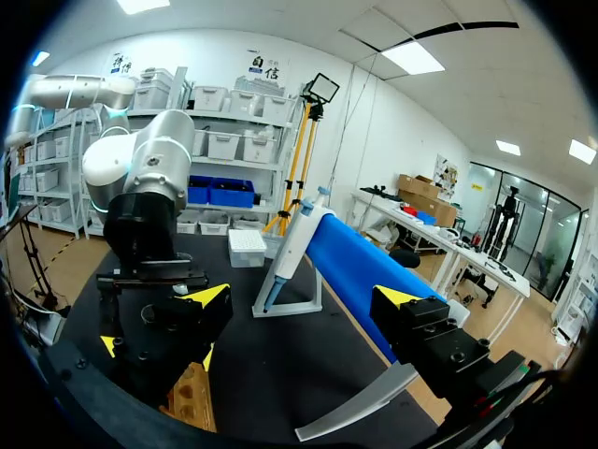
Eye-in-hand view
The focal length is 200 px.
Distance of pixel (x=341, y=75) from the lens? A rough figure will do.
About 2.1 m.
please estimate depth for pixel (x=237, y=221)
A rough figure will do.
About 2.1 m.
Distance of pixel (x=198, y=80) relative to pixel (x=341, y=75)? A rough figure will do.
About 1.8 m.
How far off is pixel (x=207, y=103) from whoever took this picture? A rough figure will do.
About 1.4 m.
